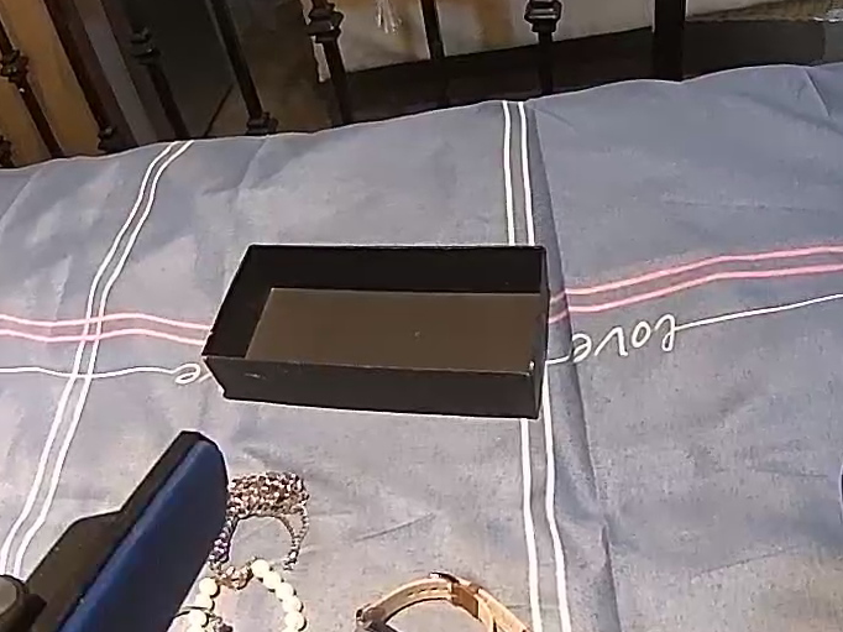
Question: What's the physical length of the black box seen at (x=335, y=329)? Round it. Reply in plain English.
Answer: That's around 0.21m.

